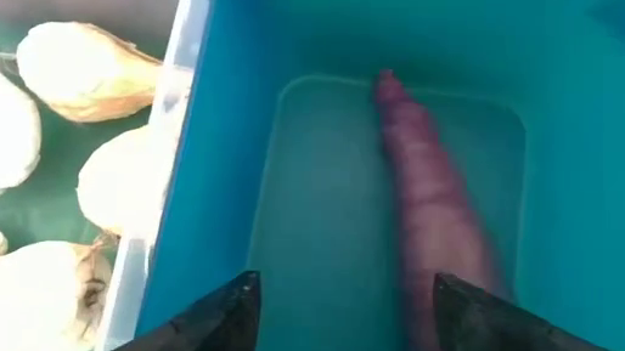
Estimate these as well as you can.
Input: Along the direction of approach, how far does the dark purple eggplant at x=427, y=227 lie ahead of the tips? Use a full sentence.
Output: The remaining forward travel before the fingers are even with the dark purple eggplant at x=427, y=227 is 1.1 inches.
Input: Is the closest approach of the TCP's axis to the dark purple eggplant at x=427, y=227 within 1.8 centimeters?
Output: nope
